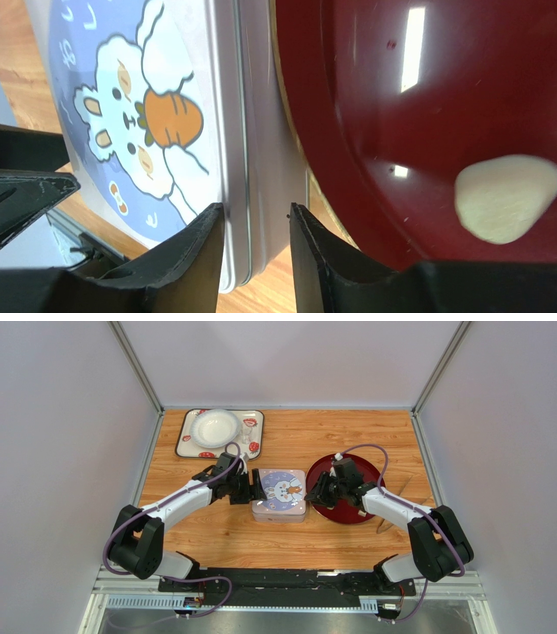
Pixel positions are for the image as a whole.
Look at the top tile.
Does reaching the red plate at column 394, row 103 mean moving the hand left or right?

right

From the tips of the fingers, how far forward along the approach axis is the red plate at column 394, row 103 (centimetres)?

3.2

